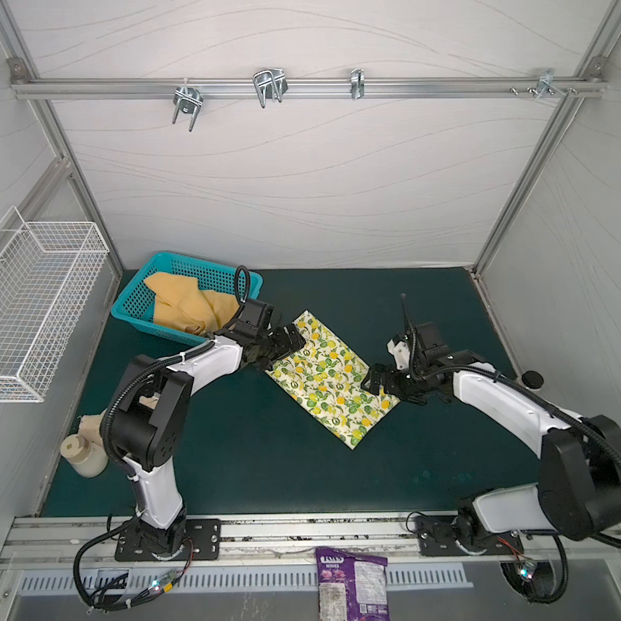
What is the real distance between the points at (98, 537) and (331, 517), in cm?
44.2
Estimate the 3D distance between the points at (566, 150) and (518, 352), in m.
0.545
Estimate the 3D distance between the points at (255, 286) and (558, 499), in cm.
78.6
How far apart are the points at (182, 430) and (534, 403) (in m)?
0.485
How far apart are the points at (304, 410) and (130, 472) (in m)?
0.471
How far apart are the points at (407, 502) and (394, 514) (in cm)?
7.2
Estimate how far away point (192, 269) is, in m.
1.146
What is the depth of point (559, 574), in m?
0.712
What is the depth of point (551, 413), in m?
0.494
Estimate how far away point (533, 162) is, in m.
0.977
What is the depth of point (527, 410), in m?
0.508
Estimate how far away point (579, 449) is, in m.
0.439
